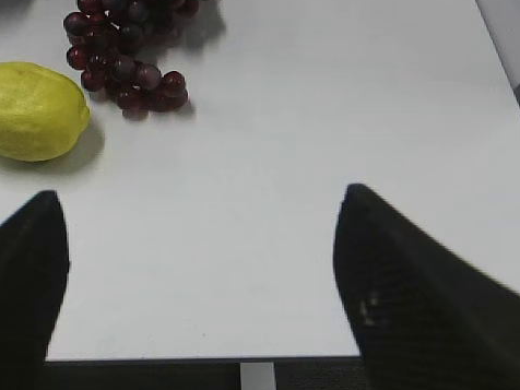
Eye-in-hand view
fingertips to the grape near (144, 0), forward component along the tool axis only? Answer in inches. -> approx. 11.9 in
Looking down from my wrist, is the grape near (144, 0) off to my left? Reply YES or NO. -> YES
